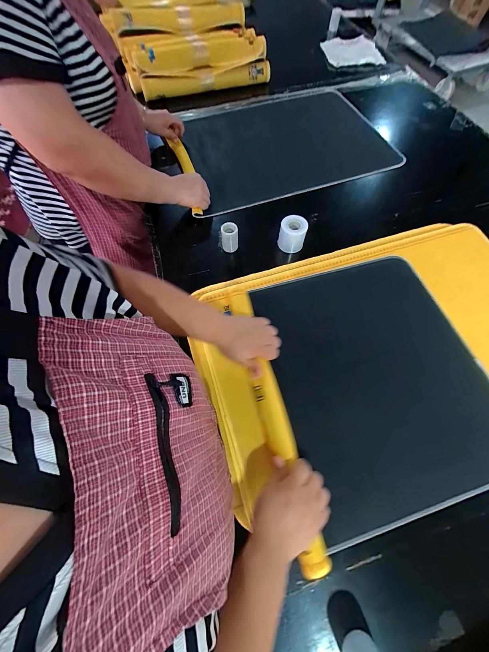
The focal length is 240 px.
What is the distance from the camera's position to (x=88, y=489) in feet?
0.51

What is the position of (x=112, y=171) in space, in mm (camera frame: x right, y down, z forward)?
(-258, -301, 463)

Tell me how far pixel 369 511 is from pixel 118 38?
161.0cm

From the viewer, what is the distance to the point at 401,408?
49.2cm

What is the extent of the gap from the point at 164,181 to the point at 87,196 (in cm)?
18.7

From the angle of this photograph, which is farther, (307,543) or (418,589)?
(418,589)

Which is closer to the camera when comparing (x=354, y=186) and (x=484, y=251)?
(x=484, y=251)

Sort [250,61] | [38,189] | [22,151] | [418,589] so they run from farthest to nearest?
1. [250,61]
2. [38,189]
3. [22,151]
4. [418,589]

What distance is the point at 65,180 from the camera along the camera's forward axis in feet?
1.73

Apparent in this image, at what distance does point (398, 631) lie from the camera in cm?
35.6

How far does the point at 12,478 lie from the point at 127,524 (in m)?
0.08

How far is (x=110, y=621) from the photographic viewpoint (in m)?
0.15

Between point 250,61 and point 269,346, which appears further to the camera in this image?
point 250,61

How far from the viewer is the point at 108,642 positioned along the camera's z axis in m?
0.14

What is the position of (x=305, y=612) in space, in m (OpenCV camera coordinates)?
(0.092, 0.437, 0.363)

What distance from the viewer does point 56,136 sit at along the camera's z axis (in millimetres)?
380

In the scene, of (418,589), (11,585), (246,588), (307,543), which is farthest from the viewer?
(418,589)

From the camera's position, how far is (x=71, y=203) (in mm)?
576

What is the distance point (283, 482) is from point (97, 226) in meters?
0.74

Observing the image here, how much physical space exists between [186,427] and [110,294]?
16.3 centimetres

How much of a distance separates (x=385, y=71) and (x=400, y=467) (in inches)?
58.43

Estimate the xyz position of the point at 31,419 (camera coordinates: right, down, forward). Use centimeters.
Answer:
(-13.6, 6.0, 15.3)

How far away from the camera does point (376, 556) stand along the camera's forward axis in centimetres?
39.0
